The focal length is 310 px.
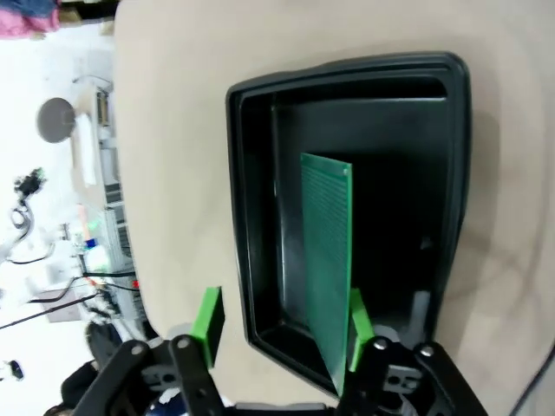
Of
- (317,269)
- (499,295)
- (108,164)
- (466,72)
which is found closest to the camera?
(466,72)

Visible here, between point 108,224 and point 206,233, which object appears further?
point 108,224

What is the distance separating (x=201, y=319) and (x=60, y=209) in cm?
287.4

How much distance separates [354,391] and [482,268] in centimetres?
9.2

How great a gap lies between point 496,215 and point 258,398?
12.11 inches

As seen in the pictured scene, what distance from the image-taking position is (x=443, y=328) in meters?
0.144

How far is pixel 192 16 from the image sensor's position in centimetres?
24.2

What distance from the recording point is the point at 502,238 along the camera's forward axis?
0.376ft

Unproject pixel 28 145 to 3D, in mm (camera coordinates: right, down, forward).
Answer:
(-2179, -625, 2033)

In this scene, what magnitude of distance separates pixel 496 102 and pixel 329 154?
9.6cm

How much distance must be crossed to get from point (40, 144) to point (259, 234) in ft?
9.487

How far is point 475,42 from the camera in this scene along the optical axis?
0.330 ft

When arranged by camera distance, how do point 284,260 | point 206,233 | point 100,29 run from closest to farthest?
point 284,260 < point 206,233 < point 100,29

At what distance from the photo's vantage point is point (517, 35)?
85mm

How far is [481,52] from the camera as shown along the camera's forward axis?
3.94 inches

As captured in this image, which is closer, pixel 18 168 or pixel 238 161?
pixel 238 161

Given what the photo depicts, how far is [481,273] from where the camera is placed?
0.125 metres

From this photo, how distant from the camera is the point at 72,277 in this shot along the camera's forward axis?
125.9 centimetres

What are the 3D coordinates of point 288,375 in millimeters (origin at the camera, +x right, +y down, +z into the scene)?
(10, 145, 257)

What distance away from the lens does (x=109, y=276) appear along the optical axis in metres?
1.315

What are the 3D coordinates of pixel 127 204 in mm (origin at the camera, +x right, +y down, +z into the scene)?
(-252, -19, 479)

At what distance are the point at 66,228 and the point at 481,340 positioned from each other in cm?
245.4

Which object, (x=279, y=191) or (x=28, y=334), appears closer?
(x=279, y=191)
